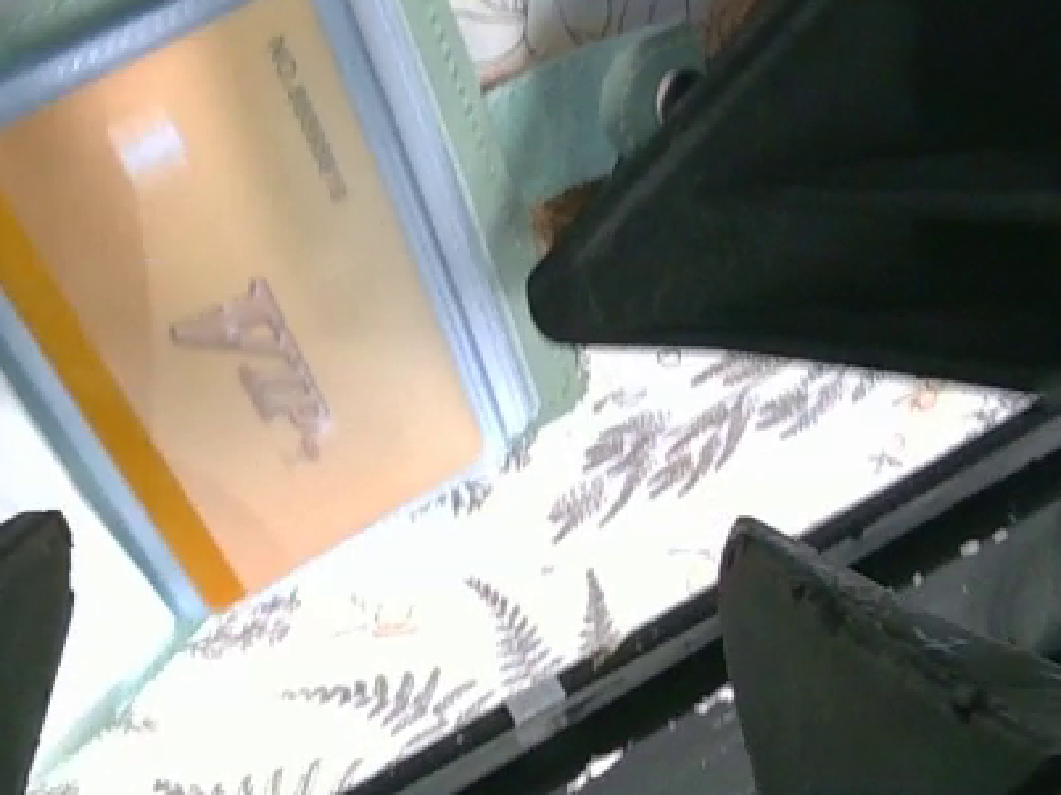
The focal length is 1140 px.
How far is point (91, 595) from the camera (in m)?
0.188
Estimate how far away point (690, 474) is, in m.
0.234
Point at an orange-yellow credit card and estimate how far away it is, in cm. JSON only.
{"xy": [175, 212], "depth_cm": 16.9}
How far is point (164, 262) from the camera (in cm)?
17.1
